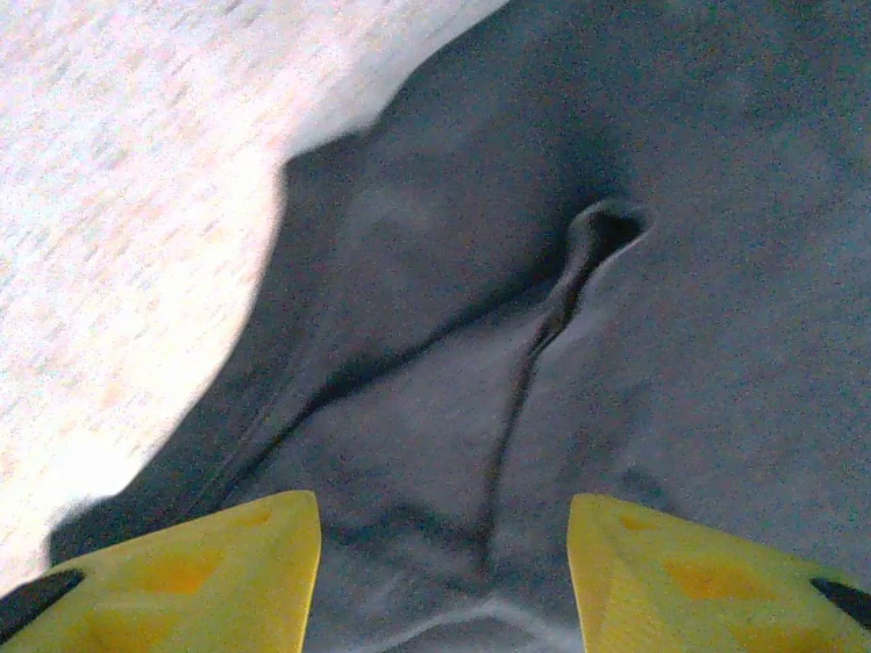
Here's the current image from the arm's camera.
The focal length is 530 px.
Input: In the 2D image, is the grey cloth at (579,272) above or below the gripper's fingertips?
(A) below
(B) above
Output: B
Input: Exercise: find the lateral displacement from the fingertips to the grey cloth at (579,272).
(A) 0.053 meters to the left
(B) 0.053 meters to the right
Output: B
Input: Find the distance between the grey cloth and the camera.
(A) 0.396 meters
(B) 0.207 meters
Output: B
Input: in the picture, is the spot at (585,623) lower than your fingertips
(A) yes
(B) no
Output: A
